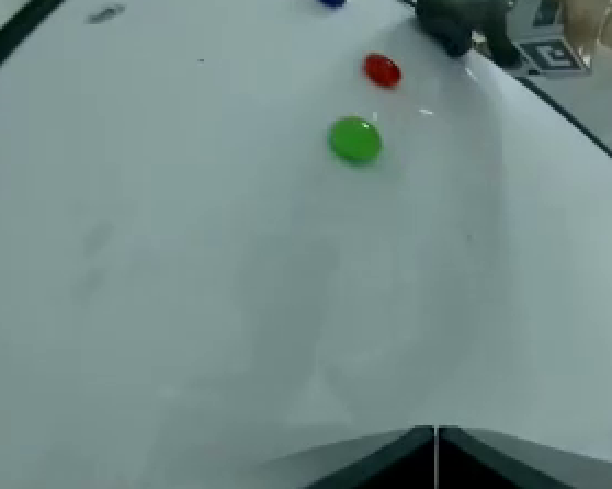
- how far away is the spot at pixel 338,180 from the camera in this shot
Use cm. A rough figure will do. Format: JSON
- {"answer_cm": 17}
- From where this photo was taken, how far away is the spot at pixel 459,209? Use cm. A rough figure will do. Format: JSON
- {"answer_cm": 19}
- Depth difference? the spot at pixel 202,222 vs. the spot at pixel 150,397. Use cm. A rough figure will do. Format: JSON
- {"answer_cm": 3}
- State how much farther from the camera the spot at pixel 376,16 is than the spot at pixel 251,143. Use cm. A rough figure will do. Format: JSON
- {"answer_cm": 10}
- The spot at pixel 202,222 is how far from the spot at pixel 376,16? Use cm. A rough figure will do. Format: JSON
- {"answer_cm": 25}
- Camera-to-spot at pixel 248,380 range? Use cm. A rough figure will do. Format: JSON
- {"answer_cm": 11}
- Distance between the spot at pixel 338,180 and the spot at pixel 459,209 please
Use cm. A rough figure will do. Format: JSON
- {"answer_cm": 8}
